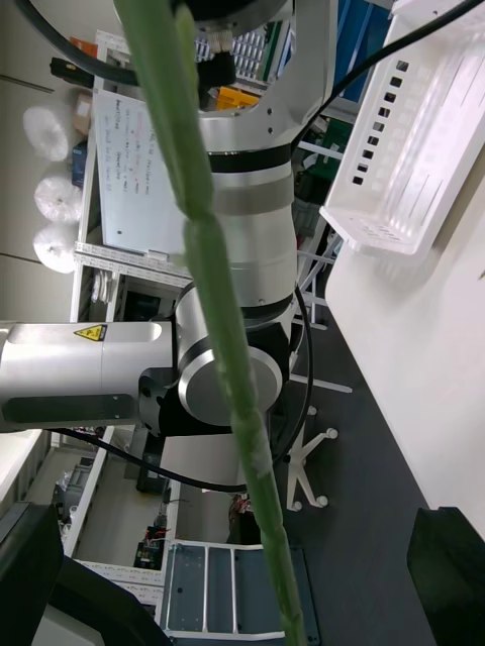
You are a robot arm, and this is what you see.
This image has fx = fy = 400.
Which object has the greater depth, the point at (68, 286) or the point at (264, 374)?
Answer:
point at (68, 286)
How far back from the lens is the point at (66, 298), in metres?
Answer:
3.63
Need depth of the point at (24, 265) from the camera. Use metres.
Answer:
3.53
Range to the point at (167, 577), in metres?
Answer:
2.21
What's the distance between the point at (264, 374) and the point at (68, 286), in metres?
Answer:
3.66
